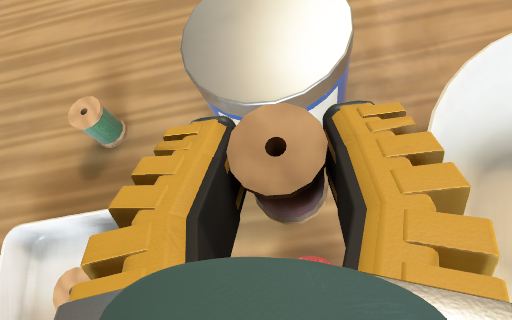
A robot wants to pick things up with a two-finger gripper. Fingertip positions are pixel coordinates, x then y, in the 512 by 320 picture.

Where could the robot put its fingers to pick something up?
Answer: [[86, 148], [123, 106]]

